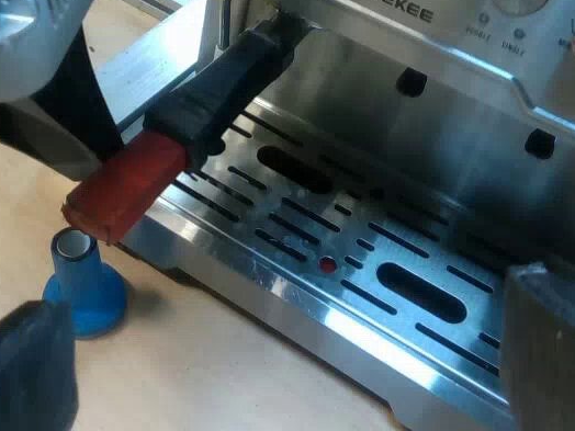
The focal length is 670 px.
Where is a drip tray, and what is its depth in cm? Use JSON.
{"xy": [370, 269], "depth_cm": 40.0}
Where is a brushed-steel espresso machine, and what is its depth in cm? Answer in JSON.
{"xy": [404, 206], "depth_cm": 43.5}
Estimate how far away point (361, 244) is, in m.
0.416
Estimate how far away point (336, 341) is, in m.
0.379
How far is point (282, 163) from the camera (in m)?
0.448
